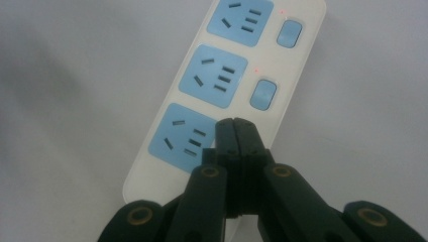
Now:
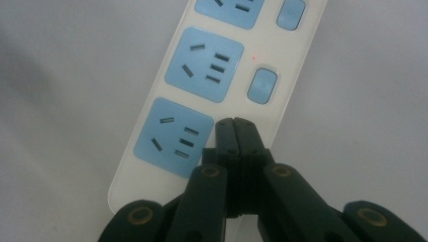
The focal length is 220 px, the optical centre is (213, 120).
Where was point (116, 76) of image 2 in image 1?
[137, 86]
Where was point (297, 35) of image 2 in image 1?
[294, 52]
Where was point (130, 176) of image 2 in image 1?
[144, 171]
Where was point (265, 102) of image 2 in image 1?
[266, 108]
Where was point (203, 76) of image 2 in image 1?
[211, 85]
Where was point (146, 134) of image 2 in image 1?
[160, 134]
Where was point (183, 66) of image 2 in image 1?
[194, 76]
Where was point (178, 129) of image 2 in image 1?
[187, 130]
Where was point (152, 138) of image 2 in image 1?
[165, 138]
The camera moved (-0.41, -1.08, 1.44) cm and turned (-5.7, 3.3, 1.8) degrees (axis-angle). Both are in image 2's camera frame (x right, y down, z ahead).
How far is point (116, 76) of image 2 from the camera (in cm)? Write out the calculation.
Match in image 1: (137, 86)
Lens distortion: small
With the camera's turn undone = (137, 86) rotated by (5.7, -3.3, -1.8) degrees = (119, 65)
Shift in y = 65 - 76 = -11 px
Pixels from centre = 65 - 120 = -55 px
Depth = (focal length * move down - pixels from centre * move ahead) / shift = (220 * (-1.08) - (-55) * 1.44) / (-11) = (-237.6 - (-79.2)) / (-11) = -158.4 / (-11) = 14.4 cm
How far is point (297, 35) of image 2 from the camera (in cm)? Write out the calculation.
Match in image 1: (294, 52)
Lens distortion: small
With the camera's turn undone = (294, 52) rotated by (5.7, -3.3, -1.8) degrees = (280, 26)
Shift in x = 280 - 297 = -17 px
Pixels from centre = 280 - 213 = 67 px
Depth = (focal length * move right - pixels from centre * move ahead) / shift = (220 * (-0.41) - 67 * 1.44) / (-17) = (-90.2 - 96.48) / (-17) = -186.68 / (-17) = 11.0 cm
